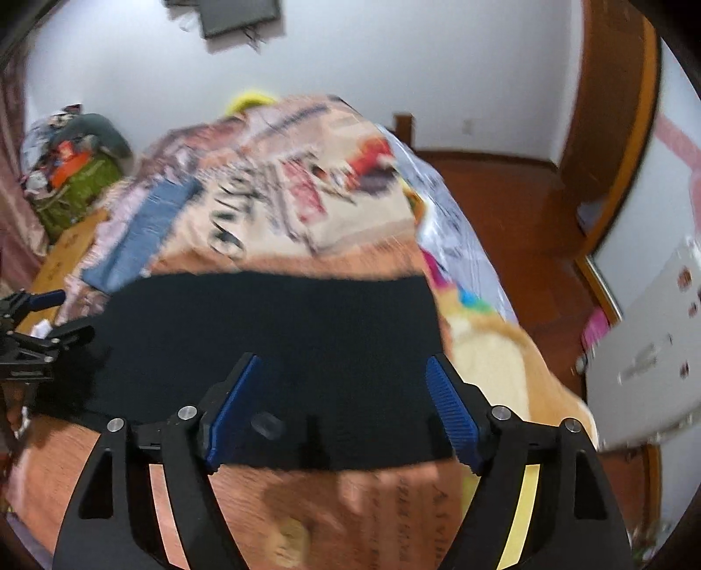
* **depth excess of the point at (273, 152) over the point at (391, 485):** 39 centimeters
* **distance from the point at (467, 290) to the point at (518, 124):** 183 centimeters
* **the point at (497, 93) camera distance:** 112 centimeters
* **depth to the point at (543, 121):** 123 centimeters
* **nearer item, the point at (518, 124) vs the point at (412, 119):** the point at (412, 119)
* **camera range to the point at (467, 290):** 31 centimeters
* **the point at (391, 485)–the point at (497, 93) distance:** 191 centimeters
